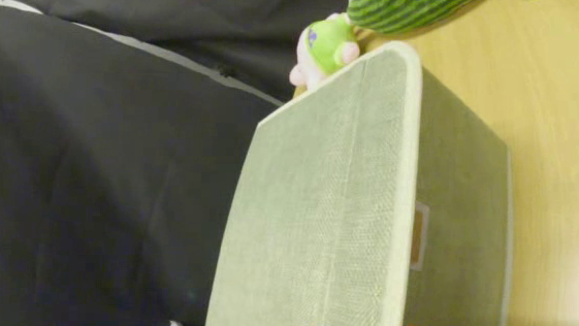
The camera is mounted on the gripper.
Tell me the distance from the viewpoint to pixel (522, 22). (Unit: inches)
13.1 inches.
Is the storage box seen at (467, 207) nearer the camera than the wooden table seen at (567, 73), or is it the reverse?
The storage box.
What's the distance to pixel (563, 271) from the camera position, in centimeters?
17.9 centimeters.
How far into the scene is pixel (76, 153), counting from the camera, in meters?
0.972 meters.
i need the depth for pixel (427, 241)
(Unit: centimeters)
15.1 centimeters.
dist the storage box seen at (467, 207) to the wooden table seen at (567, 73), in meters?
0.228 meters.
